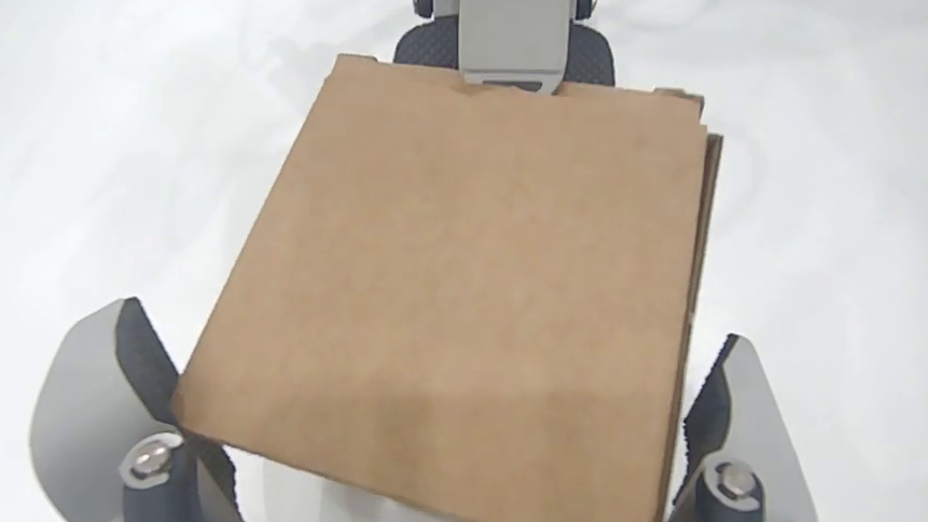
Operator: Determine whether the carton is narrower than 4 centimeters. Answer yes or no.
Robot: No
